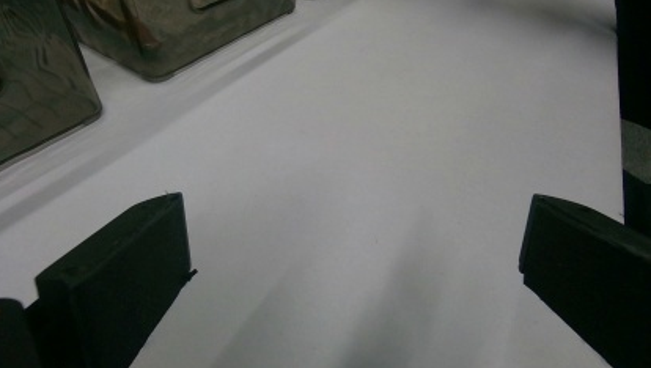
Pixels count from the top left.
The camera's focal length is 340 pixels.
Input: Judging from the image, how far is the spot at pixel x=151, y=118 from the spot at pixel x=297, y=40, in centimeters?
Output: 13 cm
Input: Judging from the image, how far is the spot at pixel x=411, y=142 from the spot at pixel x=337, y=68, in centimeters?
Output: 8 cm
Input: Judging from the image, how far is the spot at pixel x=331, y=187 from the spot at pixel x=433, y=46, in centimeters?
Output: 18 cm
Input: camera to the spot at pixel x=151, y=118 distance pls
In centimeters, please.
Output: 18 cm
